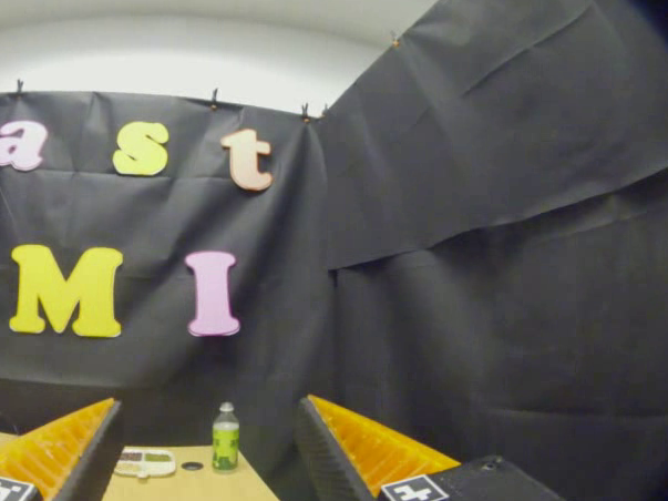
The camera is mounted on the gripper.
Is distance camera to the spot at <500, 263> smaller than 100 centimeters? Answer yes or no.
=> yes
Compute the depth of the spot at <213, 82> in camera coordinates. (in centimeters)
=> 135.6
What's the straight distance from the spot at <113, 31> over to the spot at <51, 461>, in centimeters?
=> 253.1
